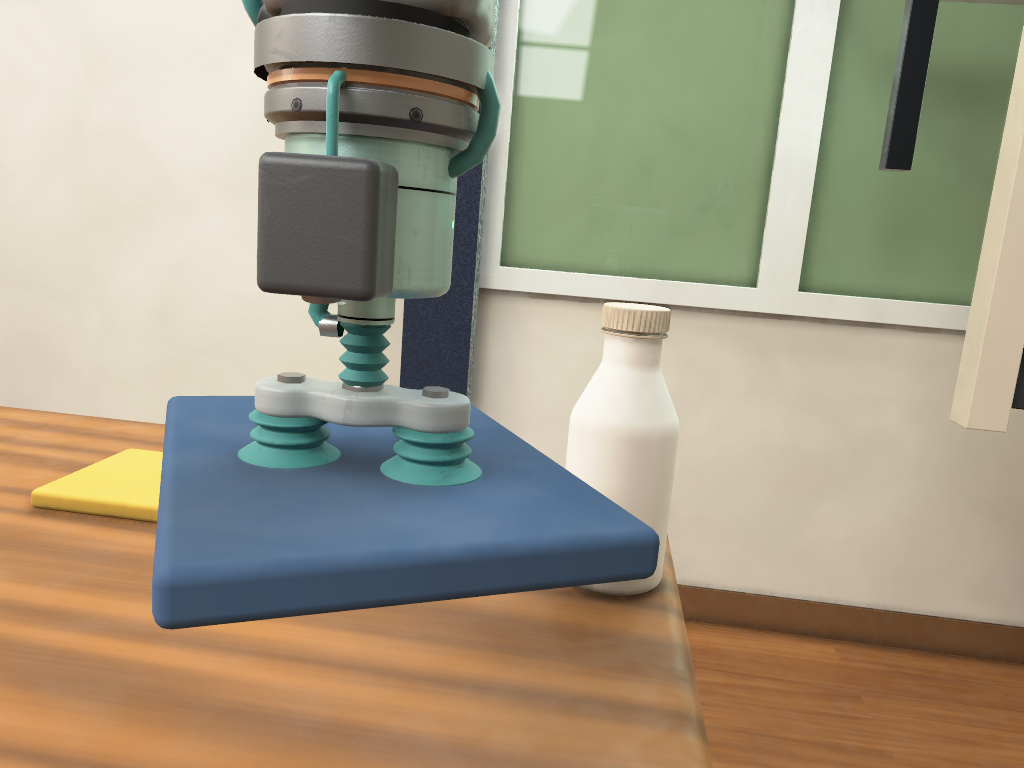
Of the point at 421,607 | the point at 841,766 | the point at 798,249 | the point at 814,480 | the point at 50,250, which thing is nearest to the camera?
the point at 421,607

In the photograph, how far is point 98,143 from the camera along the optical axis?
217.1 cm

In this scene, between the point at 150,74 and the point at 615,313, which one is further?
the point at 150,74

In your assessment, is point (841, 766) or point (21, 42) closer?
point (841, 766)

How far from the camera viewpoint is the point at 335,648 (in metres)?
0.411

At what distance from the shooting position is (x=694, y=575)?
2184mm

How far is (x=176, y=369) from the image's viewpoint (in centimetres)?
226.2

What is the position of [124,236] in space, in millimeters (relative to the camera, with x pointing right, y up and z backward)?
(-1084, 412, -2210)

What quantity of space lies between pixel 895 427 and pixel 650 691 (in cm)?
189.5

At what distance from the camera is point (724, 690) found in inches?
73.46

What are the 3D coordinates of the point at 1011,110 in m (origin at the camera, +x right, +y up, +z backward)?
(0.612, 0.335, -0.968)

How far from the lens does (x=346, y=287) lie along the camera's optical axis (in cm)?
20.1

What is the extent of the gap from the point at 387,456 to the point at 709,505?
6.517 feet

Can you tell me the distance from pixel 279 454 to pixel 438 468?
5.1 centimetres

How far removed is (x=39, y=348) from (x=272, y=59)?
8.099 ft

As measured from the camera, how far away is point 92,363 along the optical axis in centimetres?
229.0

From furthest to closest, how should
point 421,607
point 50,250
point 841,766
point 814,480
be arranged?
point 50,250
point 814,480
point 841,766
point 421,607

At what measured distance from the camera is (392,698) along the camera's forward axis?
1.219 ft

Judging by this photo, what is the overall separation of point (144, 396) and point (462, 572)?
7.681 feet

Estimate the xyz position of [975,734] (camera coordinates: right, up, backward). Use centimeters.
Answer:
(103.8, -78.5, -177.0)

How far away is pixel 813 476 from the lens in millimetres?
2096

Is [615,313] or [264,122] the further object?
[264,122]

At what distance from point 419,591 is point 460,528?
0.022 metres
